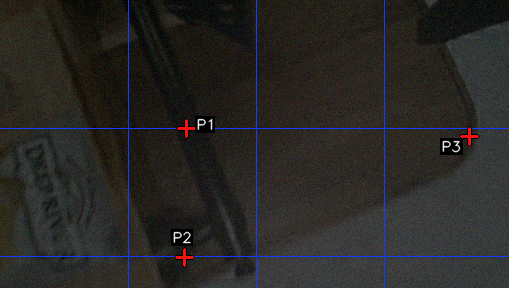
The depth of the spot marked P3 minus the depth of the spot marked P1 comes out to 85 millimeters.
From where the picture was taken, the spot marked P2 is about 247 millimeters away.
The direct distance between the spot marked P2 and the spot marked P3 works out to 285 millimeters.
